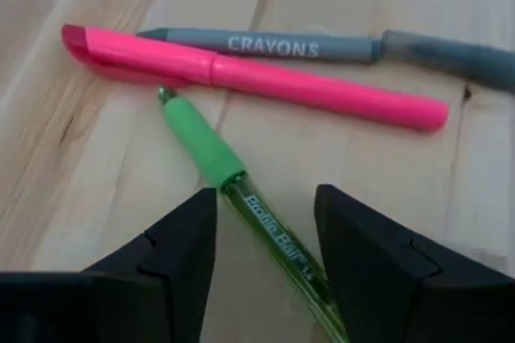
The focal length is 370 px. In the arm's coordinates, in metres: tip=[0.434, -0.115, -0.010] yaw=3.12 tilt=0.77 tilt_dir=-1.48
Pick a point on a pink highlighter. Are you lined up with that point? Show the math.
Pink highlighter: at (267, 78)
Where the gripper would land, going straight down: (269, 206)
Gap right in the image ≈ 0.001 m
Gap up in the image ≈ 0.038 m
Image right, in the arm's axes = (cos(yaw), sin(yaw)) = (cos(3.12), sin(3.12)) = (-1.000, 0.022)
Image up, in the arm's axes = (-sin(yaw), cos(yaw)) = (-0.022, -1.000)
Move = gap right × image right + gap up × image up = 0.001 × (-1.000, 0.022) + 0.038 × (-0.022, -1.000) = (-0.002, -0.038) m
Target = tip + move = (0.434, -0.115) + (-0.002, -0.038) = (0.432, -0.153) m
Length of the move = √((-0.002)² + (-0.038)²) = 0.038 m
Lined up (within 0.02 m)? 0.038 ≥ 0.02, so no
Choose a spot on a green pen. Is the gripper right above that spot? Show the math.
Green pen: at (211, 154)
Where the gripper would land, going straight down: (269, 206)
Gap right in the image ≈ -0.016 m
Gap up in the image ≈ 0.014 m
Image right, in the arm's axes = (cos(yaw), sin(yaw)) = (cos(3.12), sin(3.12)) = (-1.000, 0.022)
Image up, in the arm's axes = (-sin(yaw), cos(yaw)) = (-0.022, -1.000)
Move = gap right × image right + gap up × image up = -0.016 × (-1.000, 0.022) + 0.014 × (-0.022, -1.000) = (0.016, -0.014) m
Target = tip + move = (0.434, -0.115) + (0.016, -0.014) = (0.450, -0.129) m
Length of the move = √(0.016² + (-0.014)²) = 0.021 m
Lined up (within 0.02 m)? 0.021 ≥ 0.02, so no
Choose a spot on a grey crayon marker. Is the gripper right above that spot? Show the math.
Grey crayon marker: at (278, 46)
Where the gripper would land, going straight down: (269, 206)
Gap right in the image ≈ 0.005 m
Gap up in the image ≈ 0.051 m
Image right, in the arm's axes = (cos(yaw), sin(yaw)) = (cos(3.12), sin(3.12)) = (-1.000, 0.022)
Image up, in the arm's axes = (-sin(yaw), cos(yaw)) = (-0.022, -1.000)
Move = gap right × image right + gap up × image up = 0.005 × (-1.000, 0.022) + 0.051 × (-0.022, -1.000) = (-0.006, -0.051) m
Target = tip + move = (0.434, -0.115) + (-0.006, -0.051) = (0.428, -0.166) m
Length of the move = √((-0.006)² + (-0.051)²) = 0.051 m
Lined up (within 0.02 m)? 0.051 ≥ 0.02, so no
